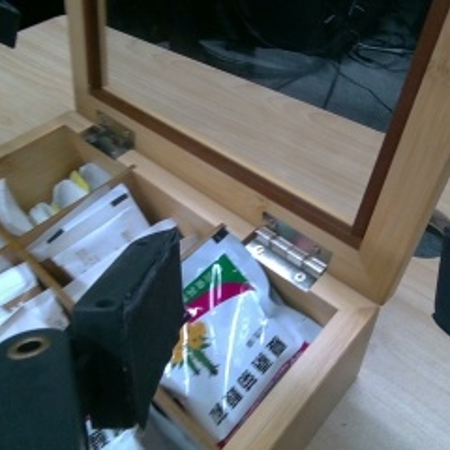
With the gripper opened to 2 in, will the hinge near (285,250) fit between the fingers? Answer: yes
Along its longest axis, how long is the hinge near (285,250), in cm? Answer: I make the hinge near (285,250) about 4 cm.
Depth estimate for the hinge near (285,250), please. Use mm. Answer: Looks like 183 mm.
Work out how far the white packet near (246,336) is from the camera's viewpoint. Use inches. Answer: The depth is 7 in.
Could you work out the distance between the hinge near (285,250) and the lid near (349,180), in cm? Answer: About 15 cm apart.
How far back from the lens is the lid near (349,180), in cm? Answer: 32 cm, roughly.
